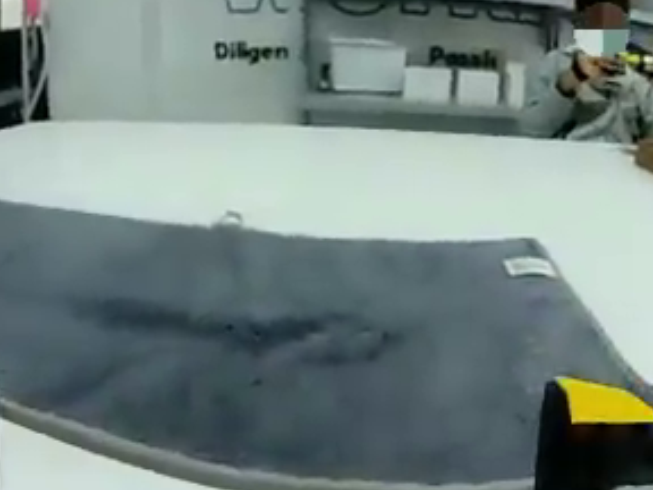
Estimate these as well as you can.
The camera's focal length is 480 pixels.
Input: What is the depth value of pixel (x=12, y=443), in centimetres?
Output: The camera is 21.0 centimetres from pixel (x=12, y=443).
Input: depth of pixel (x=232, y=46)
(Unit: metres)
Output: The camera is 2.654 metres from pixel (x=232, y=46).
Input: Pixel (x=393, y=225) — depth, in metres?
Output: Looks like 0.566 metres.
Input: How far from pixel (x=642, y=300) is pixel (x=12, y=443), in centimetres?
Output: About 50.4 centimetres apart.
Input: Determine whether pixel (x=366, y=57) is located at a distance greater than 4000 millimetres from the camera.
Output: No
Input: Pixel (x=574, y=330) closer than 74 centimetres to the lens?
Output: Yes
